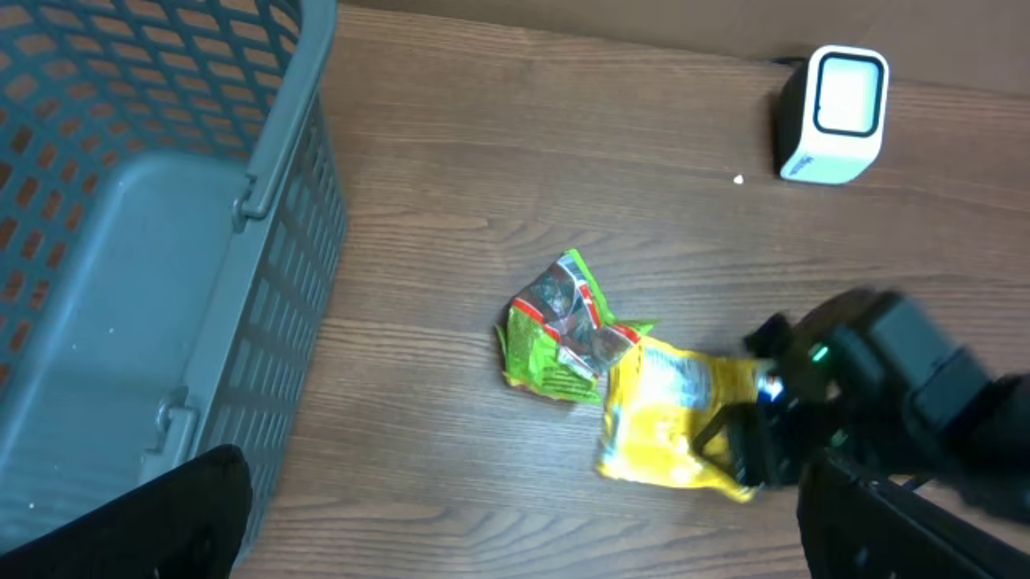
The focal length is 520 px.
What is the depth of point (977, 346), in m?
0.562
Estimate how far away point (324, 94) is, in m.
0.578
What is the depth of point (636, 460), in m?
0.484
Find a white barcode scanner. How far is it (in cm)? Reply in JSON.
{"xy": [831, 106], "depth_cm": 54.6}
